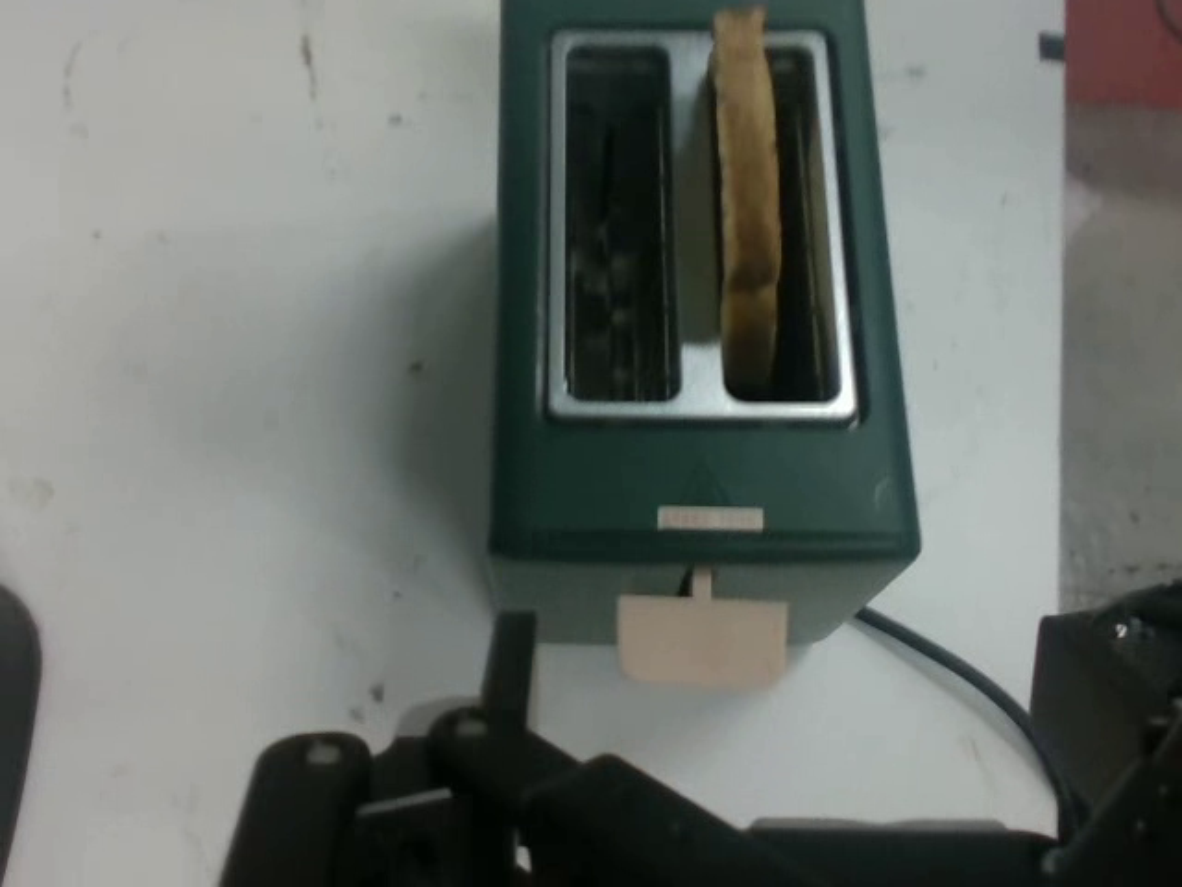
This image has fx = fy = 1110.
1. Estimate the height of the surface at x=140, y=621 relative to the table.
0 millimeters
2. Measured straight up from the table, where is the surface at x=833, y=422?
158 millimeters
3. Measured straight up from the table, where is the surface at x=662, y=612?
145 millimeters
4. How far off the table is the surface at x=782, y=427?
159 millimeters
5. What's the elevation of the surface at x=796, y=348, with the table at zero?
133 millimeters
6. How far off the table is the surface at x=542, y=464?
157 millimeters
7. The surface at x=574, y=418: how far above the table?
159 millimeters
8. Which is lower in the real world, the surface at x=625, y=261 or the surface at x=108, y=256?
The surface at x=108, y=256
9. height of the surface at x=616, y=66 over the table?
148 millimeters
